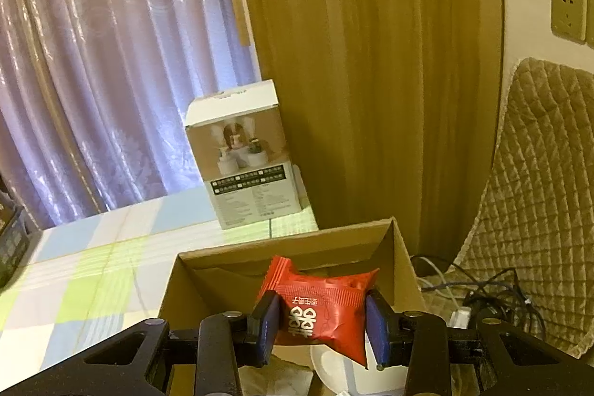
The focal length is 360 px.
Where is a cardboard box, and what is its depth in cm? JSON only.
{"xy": [234, 129], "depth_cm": 46.5}
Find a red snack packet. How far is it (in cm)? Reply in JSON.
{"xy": [324, 310], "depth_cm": 13.3}
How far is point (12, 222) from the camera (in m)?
0.542
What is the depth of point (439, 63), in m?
0.634
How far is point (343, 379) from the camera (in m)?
0.327
